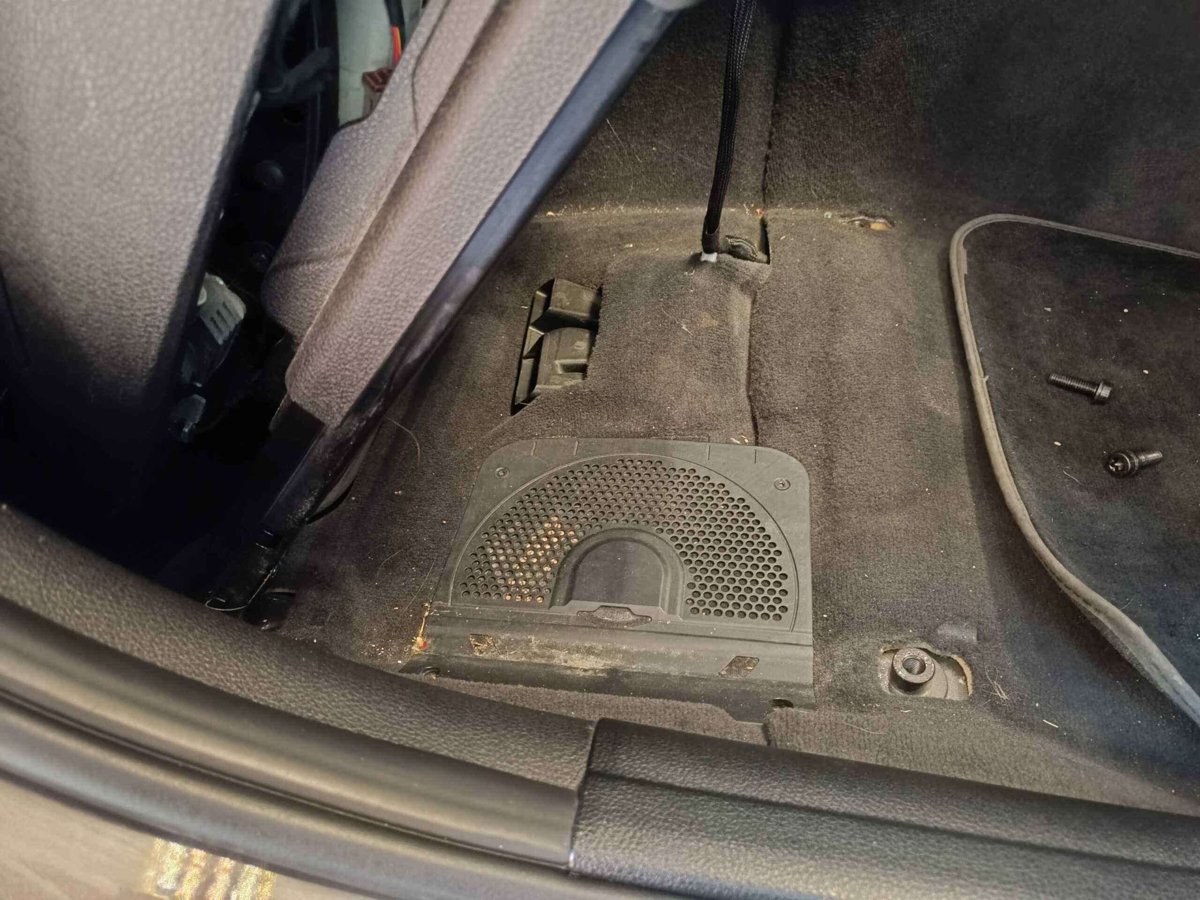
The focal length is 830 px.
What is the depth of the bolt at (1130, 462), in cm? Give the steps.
Edge pixels: (1105, 465), (1162, 458)
Actual size ≈ 3.6 cm
Apparent size = √((1162 − 1105)² + (465 − 458)²) = 57 px
Distance from the camera = focal length × actual size ÷ apparent size = 830 × 3.6 ÷ 57 = 52.4 cm
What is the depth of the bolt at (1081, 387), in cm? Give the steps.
Edge pixels: (1047, 380), (1112, 391)
Actual size ≈ 4.5 cm
Apparent size = √((1112 − 1047)² + (391 − 380)²) = 66 px
Distance from the camera = focal length × actual size ÷ apparent size = 830 × 4.5 ÷ 66 = 56.6 cm
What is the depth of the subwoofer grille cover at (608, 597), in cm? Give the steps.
Edge pixels: (423, 622), (814, 677)
Actual size ≈ 24.9 cm
Apparent size = √((814 − 423)² + (677 − 622)²) = 395 px
Distance from the camera = focal length × actual size ÷ apparent size = 830 × 24.9 ÷ 395 = 52.3 cm
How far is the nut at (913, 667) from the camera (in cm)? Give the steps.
Edge pixels: (891, 669), (936, 669)
Actual size ≈ 2.5 cm
Apparent size = 936 − 891 = 45 px
Distance from the camera = focal length × actual size ÷ apparent size = 830 × 2.5 ÷ 45 = 46.1 cm
